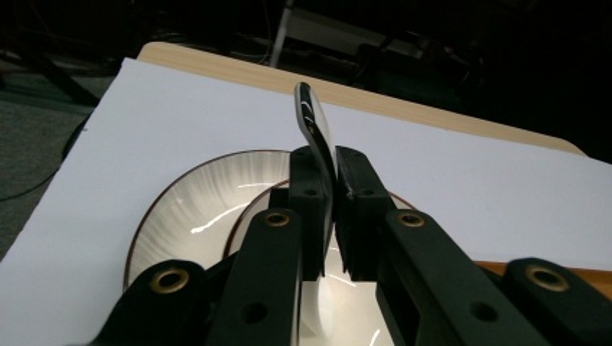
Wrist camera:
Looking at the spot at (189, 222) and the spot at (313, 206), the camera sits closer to the spot at (313, 206).
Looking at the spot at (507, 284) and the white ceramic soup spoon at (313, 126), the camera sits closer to the spot at (507, 284).
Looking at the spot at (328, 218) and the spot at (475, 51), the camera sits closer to the spot at (328, 218).
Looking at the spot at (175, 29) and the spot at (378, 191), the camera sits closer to the spot at (378, 191).
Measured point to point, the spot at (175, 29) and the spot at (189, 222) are 176.7 centimeters apart.
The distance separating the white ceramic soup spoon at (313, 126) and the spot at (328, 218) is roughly 2.8 centimeters.
